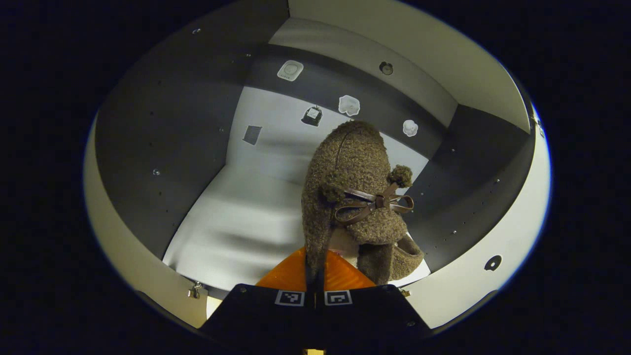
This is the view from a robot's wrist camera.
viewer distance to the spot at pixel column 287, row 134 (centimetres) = 30.5
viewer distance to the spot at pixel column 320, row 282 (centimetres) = 7.8
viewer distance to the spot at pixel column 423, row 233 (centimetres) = 33.3
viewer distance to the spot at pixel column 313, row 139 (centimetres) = 32.0
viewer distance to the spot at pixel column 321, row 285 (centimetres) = 7.6
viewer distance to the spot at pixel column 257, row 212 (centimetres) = 27.0
